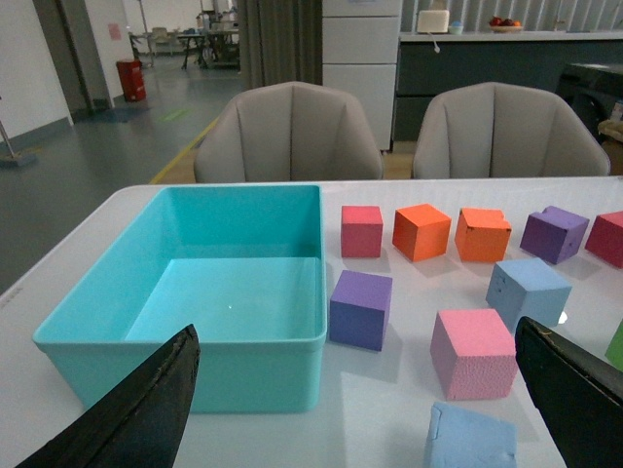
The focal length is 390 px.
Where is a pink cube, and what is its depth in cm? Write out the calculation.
Position in the image: (474, 352)
Endpoints: (471, 309), (475, 398)
Span in pixels = √((475 − 471)² + (398 − 309)²) = 89 px
Real span ≈ 8.3 cm
Depth = focal length × real span / span in pixels = 390 × 8.3 / 89 = 36.4 cm
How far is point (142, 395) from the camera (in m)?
0.073
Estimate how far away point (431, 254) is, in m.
0.581
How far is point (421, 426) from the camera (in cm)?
35.0
